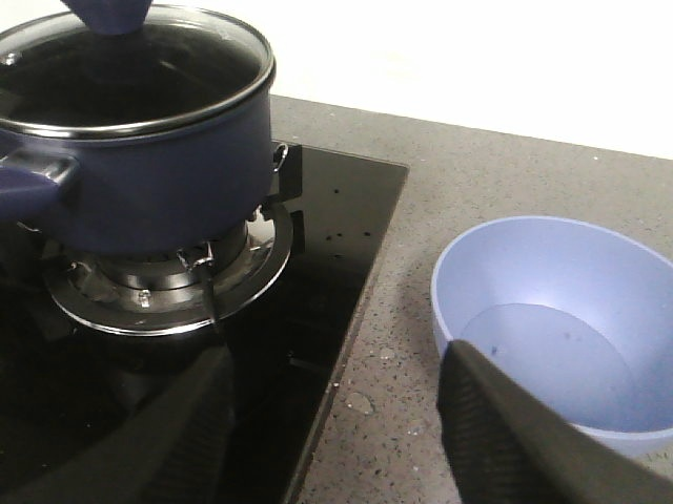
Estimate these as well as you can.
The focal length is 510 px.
* **camera-to-surface at 452,76 distance:** 53.7 centimeters.
* **the surface at 431,112 range from camera:** 56.8 centimeters.
* **the surface at 29,126 observed depth:** 24.1 centimeters.
* **the surface at 287,134 distance from viewpoint:** 54.2 centimeters.
* **which nearer the surface at 600,63 or the surface at 507,486:** The surface at 507,486.
* **distance camera to the surface at 31,342:** 32.9 centimeters.
